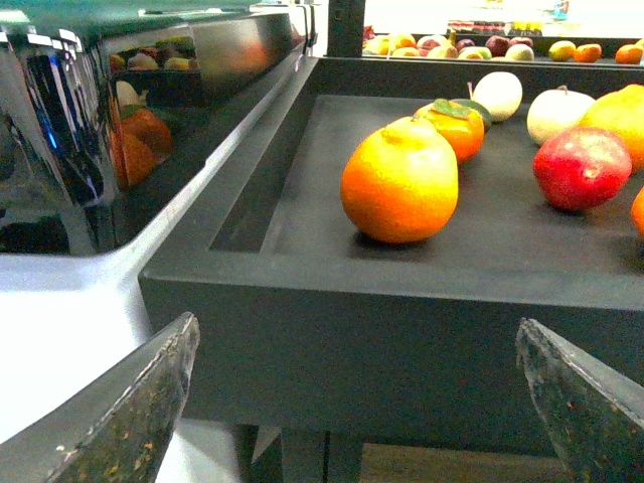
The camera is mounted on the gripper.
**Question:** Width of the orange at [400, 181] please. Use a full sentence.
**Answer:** The real width of the orange at [400, 181] is roughly 3.7 in.

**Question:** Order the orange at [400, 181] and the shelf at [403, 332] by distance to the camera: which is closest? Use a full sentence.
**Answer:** Looking at the orange at [400, 181] and the shelf at [403, 332], the camera sits closer to the shelf.

